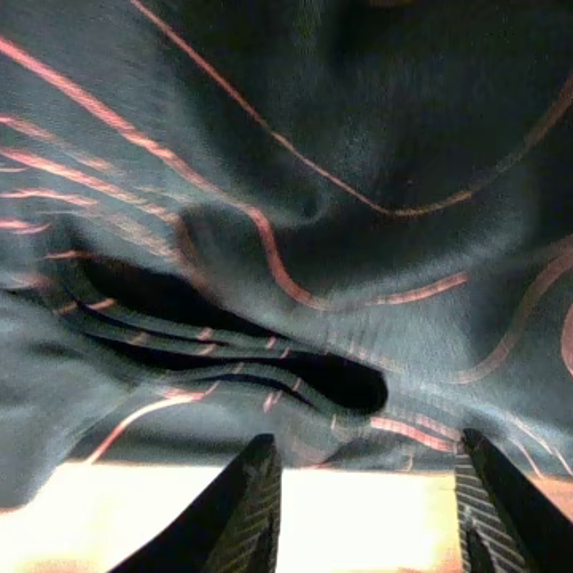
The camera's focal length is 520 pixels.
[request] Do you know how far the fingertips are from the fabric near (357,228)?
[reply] About 2.1 in from the fabric near (357,228).
